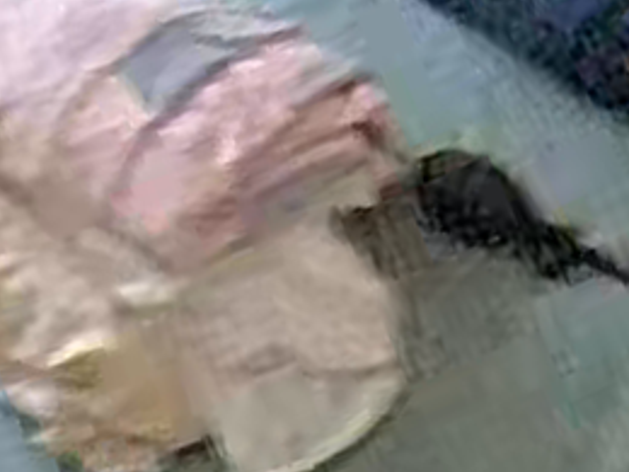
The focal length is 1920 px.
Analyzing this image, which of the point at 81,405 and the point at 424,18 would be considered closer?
the point at 81,405

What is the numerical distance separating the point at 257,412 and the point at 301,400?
2.2 centimetres

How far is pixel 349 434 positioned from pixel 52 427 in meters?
0.139

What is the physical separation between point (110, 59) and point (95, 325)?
0.444 ft

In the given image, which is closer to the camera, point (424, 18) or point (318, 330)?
point (318, 330)

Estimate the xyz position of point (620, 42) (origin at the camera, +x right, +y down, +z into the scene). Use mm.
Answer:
(164, -104, 1025)

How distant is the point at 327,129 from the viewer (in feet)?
3.112

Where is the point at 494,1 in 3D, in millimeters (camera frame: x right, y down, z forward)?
(99, -129, 1046)

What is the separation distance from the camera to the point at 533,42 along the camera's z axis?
1.026 meters

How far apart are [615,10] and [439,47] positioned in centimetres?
10.0

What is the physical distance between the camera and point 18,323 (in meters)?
0.922

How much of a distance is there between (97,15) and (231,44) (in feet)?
0.230

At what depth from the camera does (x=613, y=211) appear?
0.988 meters

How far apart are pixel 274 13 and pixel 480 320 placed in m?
0.209

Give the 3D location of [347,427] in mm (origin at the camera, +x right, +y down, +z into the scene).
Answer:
(15, 89, 902)

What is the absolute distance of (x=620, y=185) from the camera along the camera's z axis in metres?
0.997

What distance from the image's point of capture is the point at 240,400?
89.6cm

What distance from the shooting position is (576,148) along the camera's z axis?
1.002m

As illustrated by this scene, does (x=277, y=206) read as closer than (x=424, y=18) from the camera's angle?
Yes

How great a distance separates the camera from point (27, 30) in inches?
37.70

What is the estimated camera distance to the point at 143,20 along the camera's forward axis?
988mm
